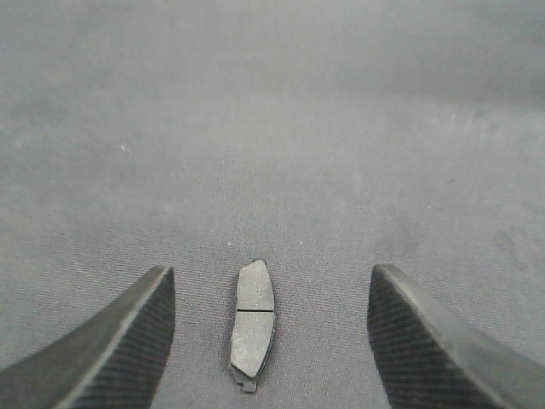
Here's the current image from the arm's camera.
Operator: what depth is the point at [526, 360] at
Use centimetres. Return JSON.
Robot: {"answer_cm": 7.3}
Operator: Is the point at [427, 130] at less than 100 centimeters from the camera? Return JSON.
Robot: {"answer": true}
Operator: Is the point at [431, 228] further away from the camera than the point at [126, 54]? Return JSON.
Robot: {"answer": false}
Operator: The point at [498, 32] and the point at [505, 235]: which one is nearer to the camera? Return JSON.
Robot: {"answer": "point at [505, 235]"}
